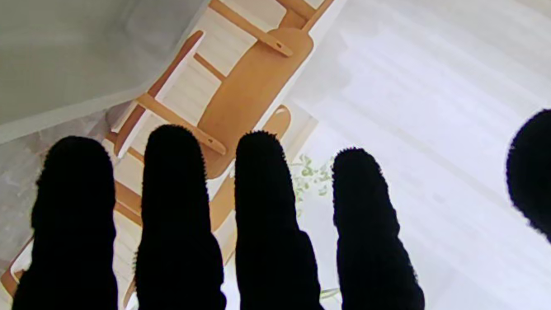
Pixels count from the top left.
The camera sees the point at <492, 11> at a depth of 41.0 cm.
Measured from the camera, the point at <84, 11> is 26.6 cm away.
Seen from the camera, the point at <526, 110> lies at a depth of 39.7 cm.
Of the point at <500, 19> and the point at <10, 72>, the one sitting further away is the point at <500, 19>.
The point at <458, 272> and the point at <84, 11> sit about 35.9 cm from each other.
